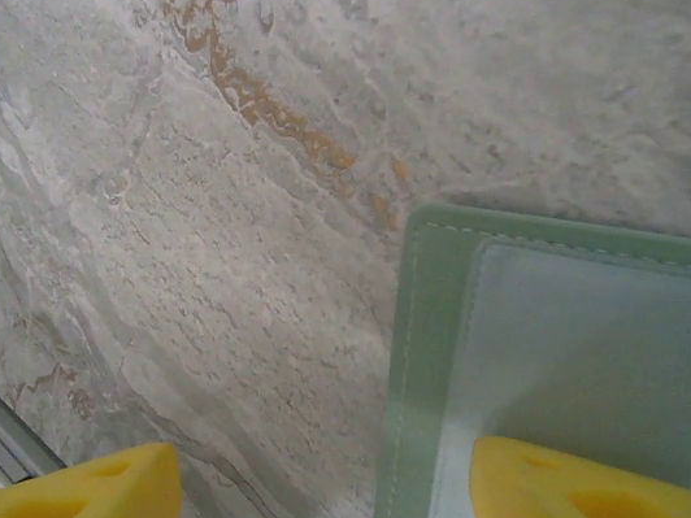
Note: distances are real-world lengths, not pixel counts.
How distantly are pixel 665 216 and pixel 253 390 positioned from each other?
11.1cm

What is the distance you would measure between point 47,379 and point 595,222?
25.6 centimetres

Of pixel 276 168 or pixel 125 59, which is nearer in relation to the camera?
pixel 276 168

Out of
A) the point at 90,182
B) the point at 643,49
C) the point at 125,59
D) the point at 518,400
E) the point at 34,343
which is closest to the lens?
the point at 643,49

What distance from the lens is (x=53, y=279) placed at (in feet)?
0.691

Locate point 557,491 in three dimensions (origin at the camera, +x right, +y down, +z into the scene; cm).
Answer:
(2.9, 3.2, 7.0)

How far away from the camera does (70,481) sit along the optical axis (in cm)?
7.2

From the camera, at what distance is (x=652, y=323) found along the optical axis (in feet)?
0.266

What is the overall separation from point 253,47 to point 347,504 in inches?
4.65

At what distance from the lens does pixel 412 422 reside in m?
0.114

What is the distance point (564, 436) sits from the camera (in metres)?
0.093

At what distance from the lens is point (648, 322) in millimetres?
81

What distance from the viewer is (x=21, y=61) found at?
0.184m

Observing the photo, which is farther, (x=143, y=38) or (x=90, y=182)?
(x=90, y=182)

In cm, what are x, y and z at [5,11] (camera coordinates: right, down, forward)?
(-12.6, -9.2, 18.2)

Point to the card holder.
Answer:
(422, 390)

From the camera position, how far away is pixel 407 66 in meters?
0.097

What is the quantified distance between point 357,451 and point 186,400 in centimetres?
7.1
